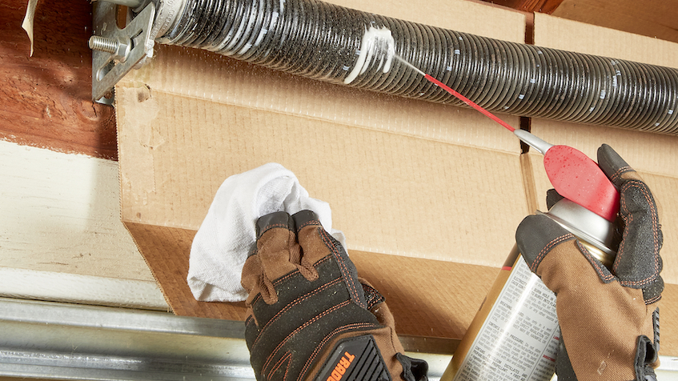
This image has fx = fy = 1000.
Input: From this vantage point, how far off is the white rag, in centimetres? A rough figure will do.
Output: about 80 centimetres
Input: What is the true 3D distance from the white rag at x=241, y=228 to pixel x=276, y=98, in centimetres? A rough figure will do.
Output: about 22 centimetres
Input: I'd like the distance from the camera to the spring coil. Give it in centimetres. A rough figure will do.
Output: about 99 centimetres
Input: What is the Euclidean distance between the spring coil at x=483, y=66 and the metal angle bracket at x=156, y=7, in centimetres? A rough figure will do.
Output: about 33 centimetres
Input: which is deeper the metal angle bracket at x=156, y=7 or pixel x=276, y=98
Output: pixel x=276, y=98
